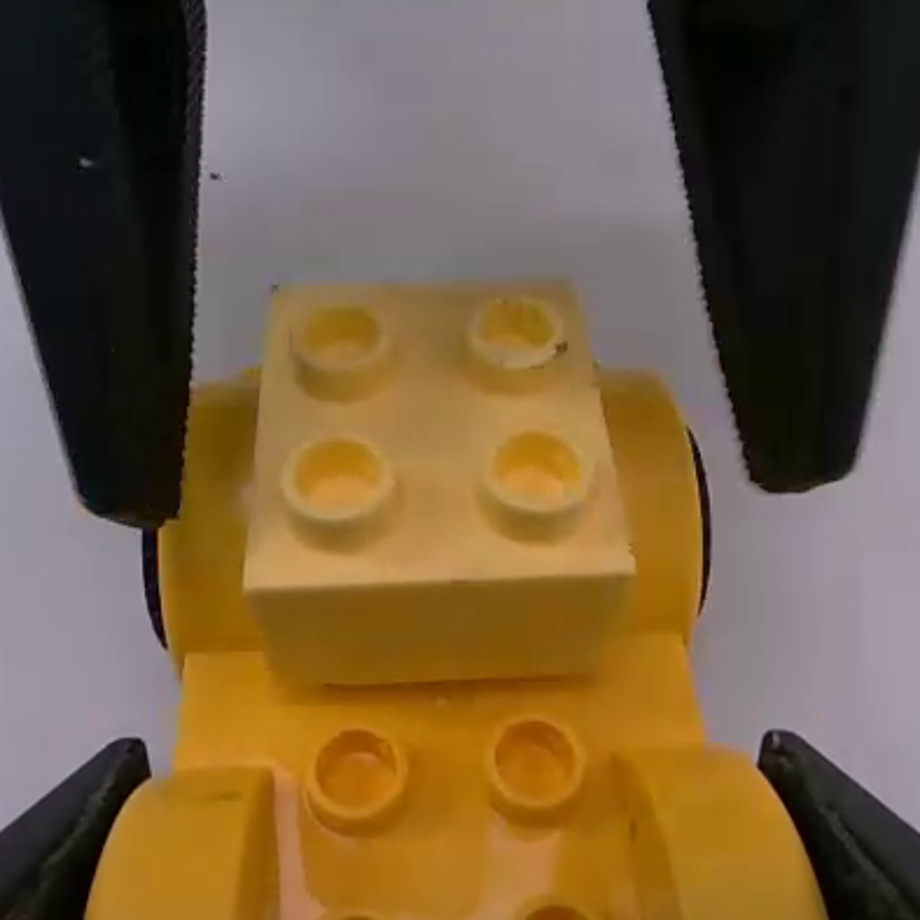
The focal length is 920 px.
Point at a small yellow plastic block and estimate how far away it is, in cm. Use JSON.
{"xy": [437, 524], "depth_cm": 7.8}
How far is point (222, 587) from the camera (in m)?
0.091
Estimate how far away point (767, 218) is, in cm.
7.9
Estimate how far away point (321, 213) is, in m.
0.171
